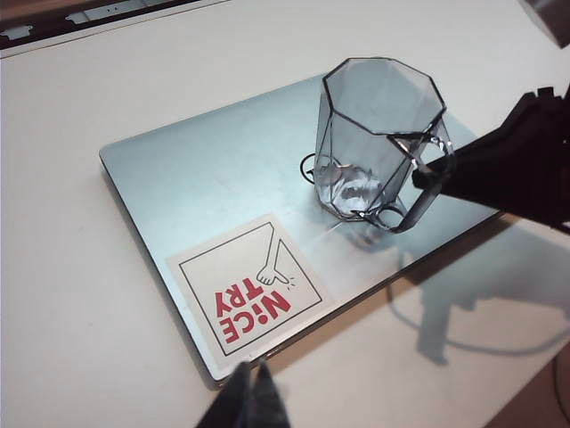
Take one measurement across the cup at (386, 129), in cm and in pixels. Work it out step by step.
Real size ≈ 12.7 cm
Edges: (377, 227), (394, 60)
Size in pixels = √((394 − 377)² + (227 − 60)²) = 168 px
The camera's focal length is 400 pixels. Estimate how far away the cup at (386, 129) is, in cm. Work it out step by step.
Distance = focal length × real size / size in pixels = 400 × 12.7 / 168 = 30.2 cm
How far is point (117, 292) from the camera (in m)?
0.299
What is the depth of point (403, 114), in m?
0.295
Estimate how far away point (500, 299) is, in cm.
32.3
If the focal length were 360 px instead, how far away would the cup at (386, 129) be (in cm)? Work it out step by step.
Distance = focal length × real size / size in pixels = 360 × 12.7 / 168 = 27.2 cm
